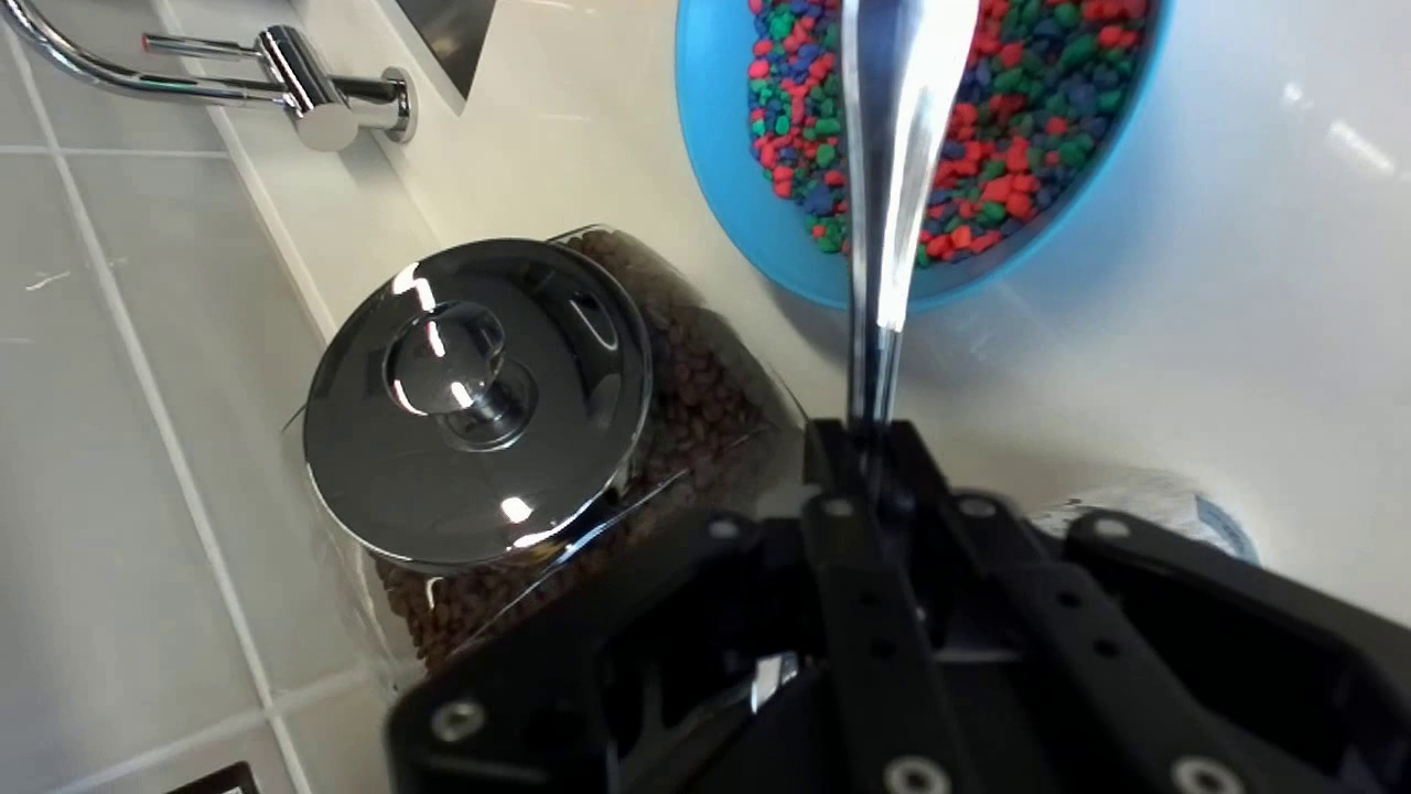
Operator: Would the shiny lid at <573, 364> go between two walls 0.18m apart? (yes/no)
Robot: yes
Operator: Guess how far the round blue bowl at <717, 145> is from the lens. Answer in m.
Robot: 0.317
Operator: Report the point-to-point distance between the shiny lid at <573, 364> and the silver spoon at <887, 210>. Answer in m.
Robot: 0.176
